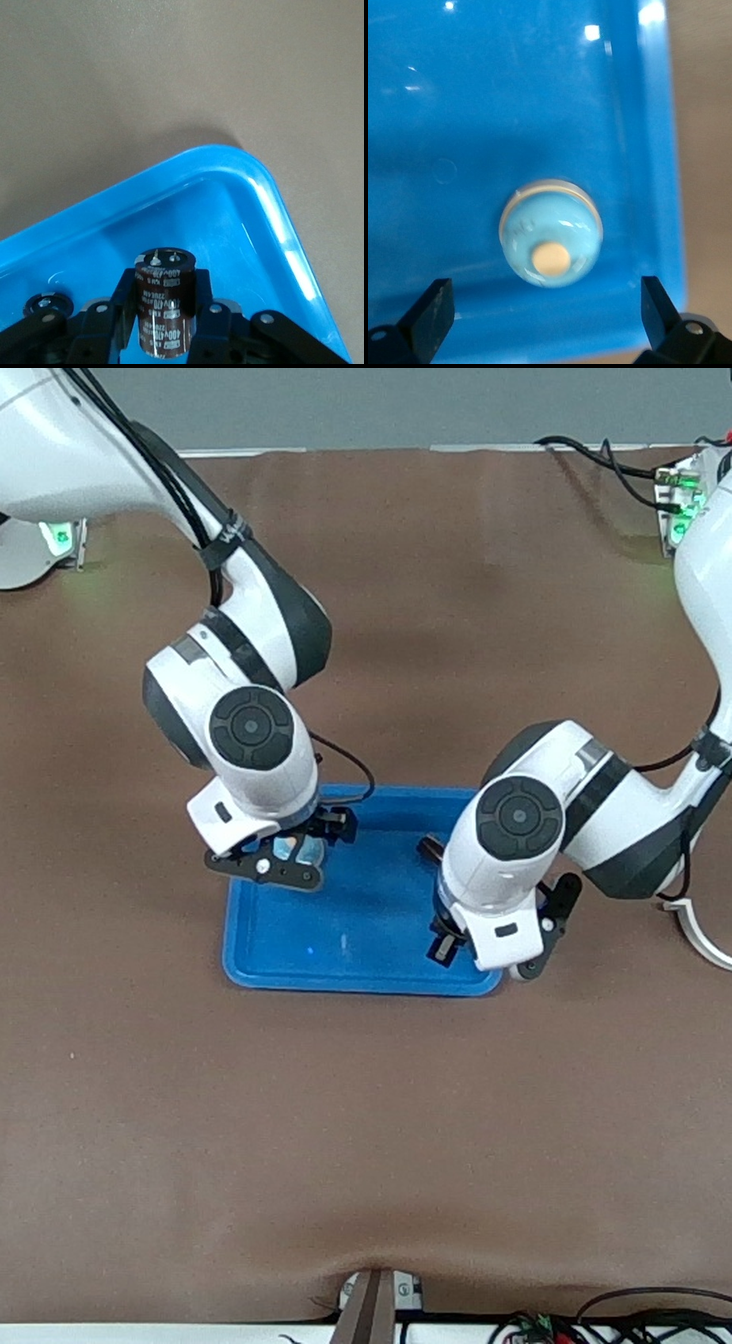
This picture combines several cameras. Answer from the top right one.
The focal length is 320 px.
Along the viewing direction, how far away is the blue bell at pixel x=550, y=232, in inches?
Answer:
Somewhere near 7.1 in.
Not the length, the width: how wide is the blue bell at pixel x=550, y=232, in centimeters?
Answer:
Just about 6.2 cm.
